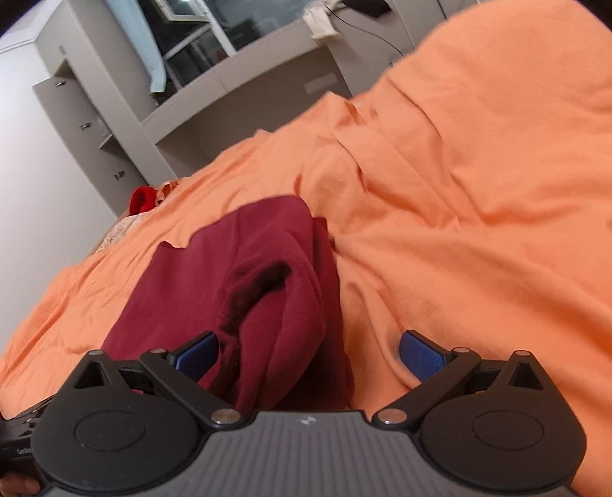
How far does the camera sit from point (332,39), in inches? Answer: ~46.6 inches.
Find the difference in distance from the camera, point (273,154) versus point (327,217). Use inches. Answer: ~8.9 inches.
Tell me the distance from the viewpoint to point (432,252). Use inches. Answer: ~6.8 inches.
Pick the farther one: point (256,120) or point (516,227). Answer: Point (256,120).
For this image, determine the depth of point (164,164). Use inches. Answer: ~71.3 inches.
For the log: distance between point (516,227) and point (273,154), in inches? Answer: ~17.2 inches.
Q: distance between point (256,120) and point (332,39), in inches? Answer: ~41.0 inches.
